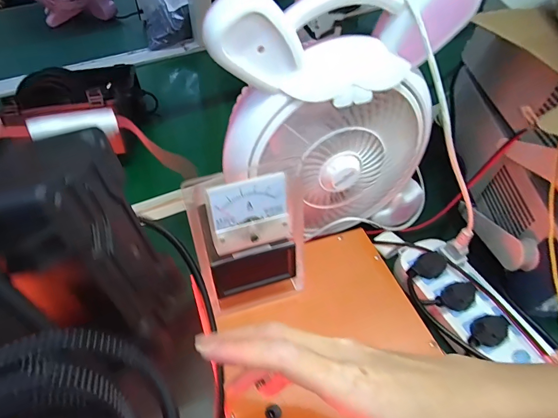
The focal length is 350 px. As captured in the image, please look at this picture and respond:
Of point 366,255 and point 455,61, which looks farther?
point 455,61

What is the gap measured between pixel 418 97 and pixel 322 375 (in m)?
0.28

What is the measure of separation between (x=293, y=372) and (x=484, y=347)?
11.51 inches

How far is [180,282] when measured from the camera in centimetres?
30.3

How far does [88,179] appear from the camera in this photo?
196 mm

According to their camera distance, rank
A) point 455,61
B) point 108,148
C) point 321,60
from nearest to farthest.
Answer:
point 108,148, point 321,60, point 455,61

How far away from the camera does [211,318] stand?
0.963 feet

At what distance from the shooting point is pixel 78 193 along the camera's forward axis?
186 mm

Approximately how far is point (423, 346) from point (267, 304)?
0.15 m

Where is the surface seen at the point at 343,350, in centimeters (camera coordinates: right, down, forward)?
(3.3, 7.3, 17.9)

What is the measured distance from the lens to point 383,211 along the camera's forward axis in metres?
0.45

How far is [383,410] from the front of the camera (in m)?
0.16

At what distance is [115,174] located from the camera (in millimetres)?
228

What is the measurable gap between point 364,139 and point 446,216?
0.771ft

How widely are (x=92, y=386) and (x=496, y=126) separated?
525 mm

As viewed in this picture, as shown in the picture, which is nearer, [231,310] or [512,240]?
[231,310]

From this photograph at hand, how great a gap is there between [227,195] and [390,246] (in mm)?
256

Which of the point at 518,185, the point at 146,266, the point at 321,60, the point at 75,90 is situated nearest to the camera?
the point at 146,266

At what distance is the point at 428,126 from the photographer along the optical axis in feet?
1.24

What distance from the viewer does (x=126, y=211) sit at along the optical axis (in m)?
0.23

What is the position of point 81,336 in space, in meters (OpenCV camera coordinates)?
(-0.078, 0.051, 0.129)

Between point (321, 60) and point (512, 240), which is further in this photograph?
point (512, 240)

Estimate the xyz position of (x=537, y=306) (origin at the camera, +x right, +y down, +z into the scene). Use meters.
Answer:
(0.276, 0.107, 0.397)
